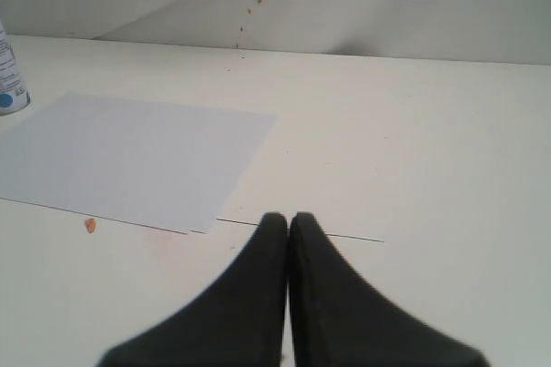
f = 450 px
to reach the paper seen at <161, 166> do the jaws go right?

nope

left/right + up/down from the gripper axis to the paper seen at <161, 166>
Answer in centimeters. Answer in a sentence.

To center the paper seen at <161, 166> on the tool axis, the gripper moves 12.3 cm to the left and 11.3 cm down.

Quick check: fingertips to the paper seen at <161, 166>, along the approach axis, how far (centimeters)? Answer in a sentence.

The approach depth from the fingertips to the paper seen at <161, 166> is about 33.4 cm.

